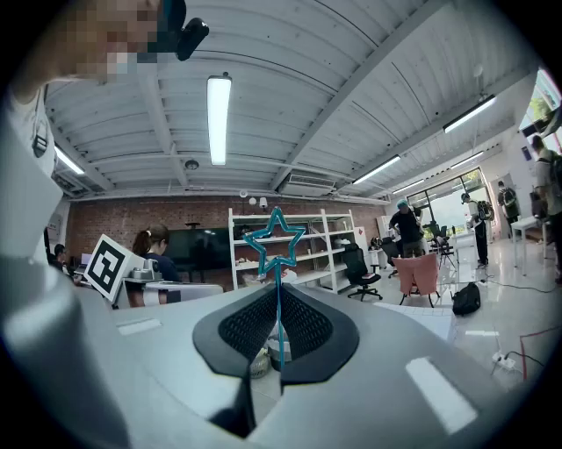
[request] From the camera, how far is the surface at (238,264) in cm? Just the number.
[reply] 205
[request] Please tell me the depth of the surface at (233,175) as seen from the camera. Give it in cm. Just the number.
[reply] 270
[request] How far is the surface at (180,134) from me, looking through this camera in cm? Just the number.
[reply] 138
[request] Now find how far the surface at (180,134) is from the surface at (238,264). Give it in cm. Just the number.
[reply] 214
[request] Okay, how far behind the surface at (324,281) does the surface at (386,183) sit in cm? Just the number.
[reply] 69
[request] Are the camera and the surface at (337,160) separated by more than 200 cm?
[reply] yes
